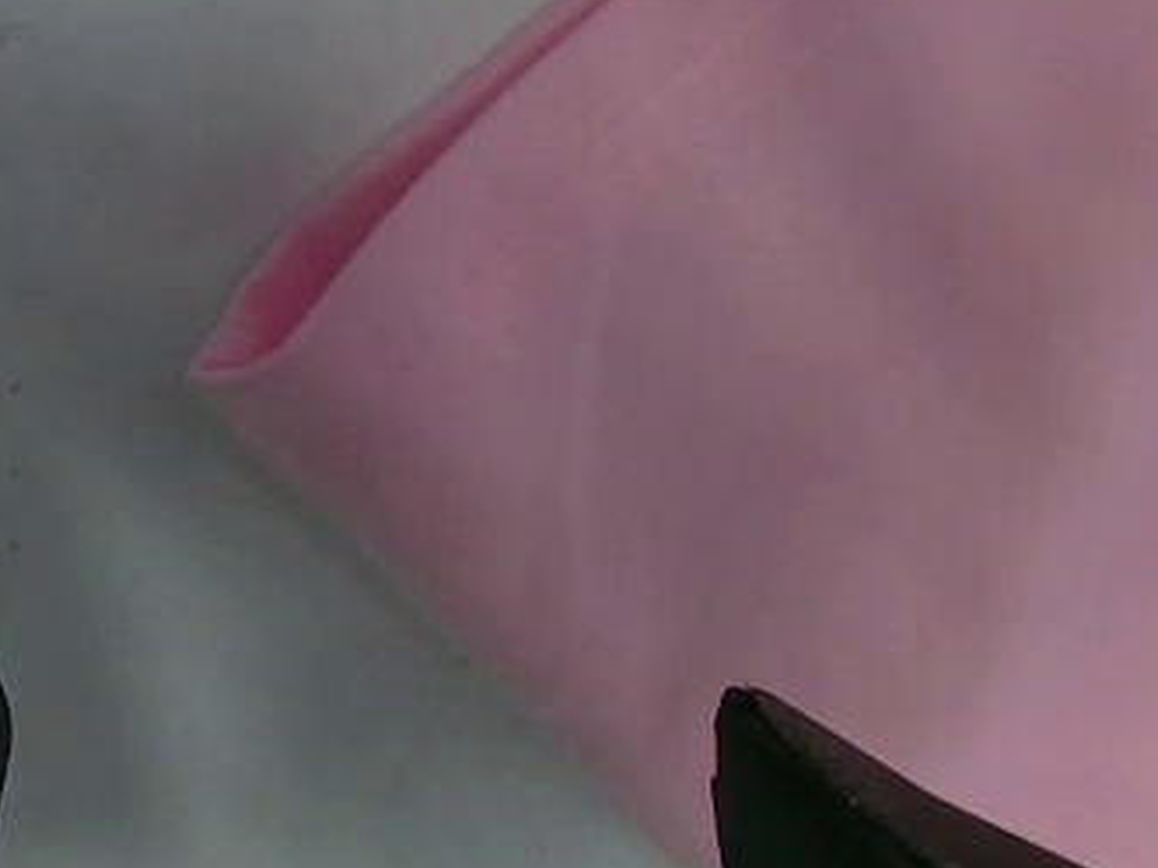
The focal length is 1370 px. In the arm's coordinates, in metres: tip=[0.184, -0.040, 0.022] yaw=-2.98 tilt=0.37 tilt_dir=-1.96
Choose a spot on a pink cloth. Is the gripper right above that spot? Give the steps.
Pink cloth: pixel (953, 313)
Where the gripper would land: (333, 629)
Offset right in the picture ~ 0.069 m
Offset up in the picture ~ 0.037 m
Picture right, in the arm's axes = (cos(yaw), sin(yaw)) = (cos(-2.98), sin(-2.98)) = (-0.987, -0.161)
Picture up, in the arm's axes = (-sin(yaw), cos(yaw)) = (0.161, -0.987)
Move = offset right * picture right + offset up * picture up = 0.069 * (-0.987, -0.161) + 0.037 * (0.161, -0.987) = (-0.062, -0.048) m
Goal = tip + move = (0.184, -0.040) + (-0.062, -0.048) = (0.122, -0.088) m
Length of the move = sqrt((-0.062)**2 + (-0.048)**2) = 0.078 m
Lined up (within 0.02 m)? 0.078 >= 0.02, so no
